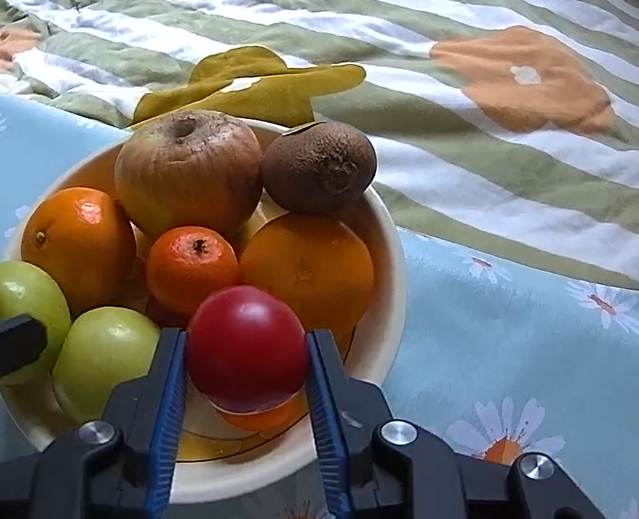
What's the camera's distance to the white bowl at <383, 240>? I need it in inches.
8.2 inches.
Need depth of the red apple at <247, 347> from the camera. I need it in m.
0.102 metres.
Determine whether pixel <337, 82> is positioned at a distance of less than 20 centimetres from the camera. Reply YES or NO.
NO.
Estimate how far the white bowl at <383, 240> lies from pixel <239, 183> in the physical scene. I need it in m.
0.069 metres.
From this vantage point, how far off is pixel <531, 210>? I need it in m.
0.491 metres.
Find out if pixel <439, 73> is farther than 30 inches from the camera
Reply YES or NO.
NO.
